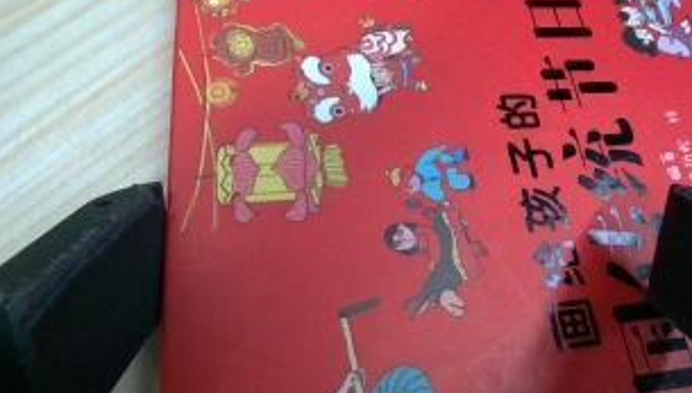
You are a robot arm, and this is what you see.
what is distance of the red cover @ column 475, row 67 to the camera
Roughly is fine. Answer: ~10 cm.
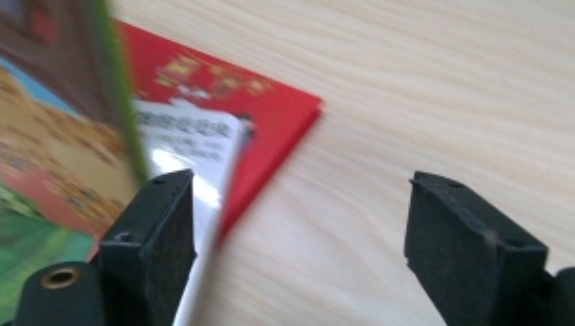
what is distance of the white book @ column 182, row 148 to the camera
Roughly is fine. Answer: ~16 cm.
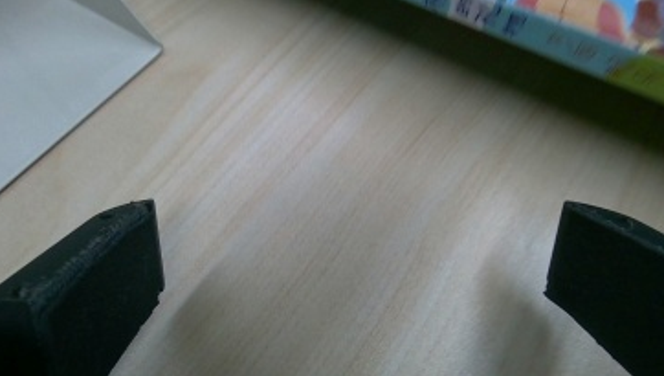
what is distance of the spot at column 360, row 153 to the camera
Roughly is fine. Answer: ~12 cm.
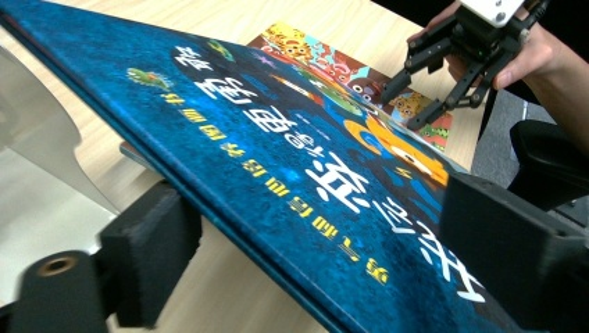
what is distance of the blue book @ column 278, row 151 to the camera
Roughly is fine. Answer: ~11 cm.
